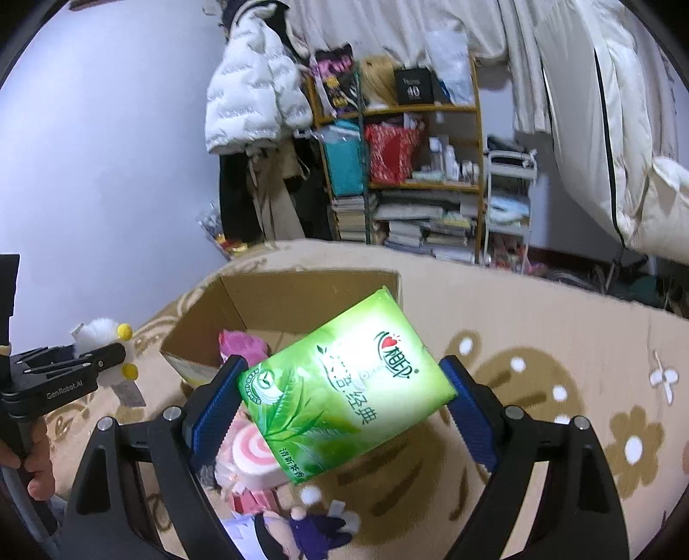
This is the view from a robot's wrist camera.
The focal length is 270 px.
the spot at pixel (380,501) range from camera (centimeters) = 18.4
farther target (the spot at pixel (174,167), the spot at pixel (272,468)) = spot at pixel (174,167)
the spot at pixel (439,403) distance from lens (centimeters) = 8.5
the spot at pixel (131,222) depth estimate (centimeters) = 90.6
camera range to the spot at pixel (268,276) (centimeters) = 32.0
